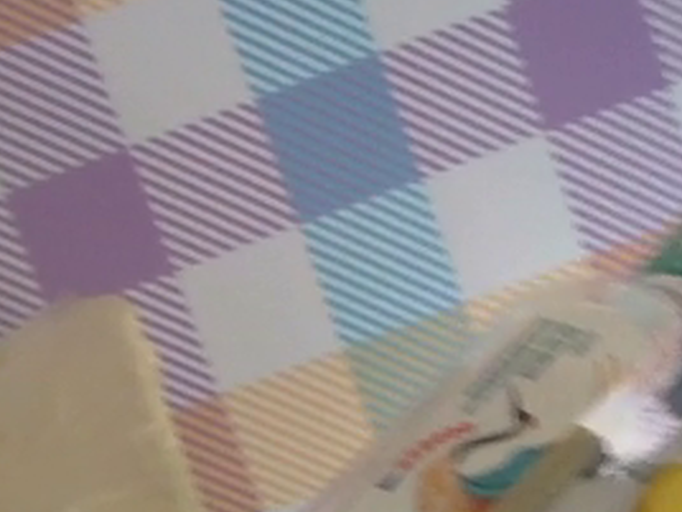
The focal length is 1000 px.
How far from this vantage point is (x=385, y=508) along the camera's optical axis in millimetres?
217

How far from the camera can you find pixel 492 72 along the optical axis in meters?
0.700

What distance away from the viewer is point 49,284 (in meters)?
0.640

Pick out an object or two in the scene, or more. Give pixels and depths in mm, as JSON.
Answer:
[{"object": "bottle", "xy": [517, 500], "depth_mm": 208}]

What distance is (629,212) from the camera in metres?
0.723

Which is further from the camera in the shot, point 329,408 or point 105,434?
point 329,408

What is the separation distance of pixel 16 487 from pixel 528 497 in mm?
217

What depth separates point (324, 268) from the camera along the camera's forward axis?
0.679 m

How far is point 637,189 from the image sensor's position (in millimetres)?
724

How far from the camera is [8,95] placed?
24.84 inches

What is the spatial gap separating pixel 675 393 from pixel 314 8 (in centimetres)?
49.0

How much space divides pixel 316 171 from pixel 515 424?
0.468m

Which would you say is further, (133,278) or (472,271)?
(472,271)

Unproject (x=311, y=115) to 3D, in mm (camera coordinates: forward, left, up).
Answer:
(674, 21, 92)

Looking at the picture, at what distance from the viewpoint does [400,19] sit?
0.685 m

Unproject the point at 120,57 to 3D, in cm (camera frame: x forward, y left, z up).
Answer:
(64.6, 14.3, 12.9)

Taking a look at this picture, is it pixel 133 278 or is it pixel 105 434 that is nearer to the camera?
pixel 105 434
